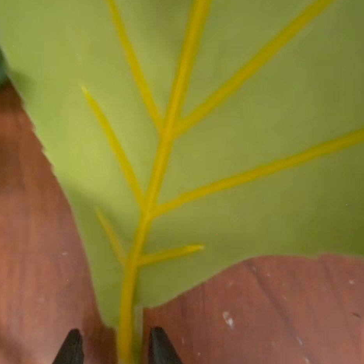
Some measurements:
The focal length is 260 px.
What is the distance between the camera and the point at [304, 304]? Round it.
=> Approximately 0.11 m
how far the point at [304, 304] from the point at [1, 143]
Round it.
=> Approximately 0.13 m
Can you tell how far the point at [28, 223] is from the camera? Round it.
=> Approximately 0.10 m
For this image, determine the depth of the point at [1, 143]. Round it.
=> Approximately 0.10 m
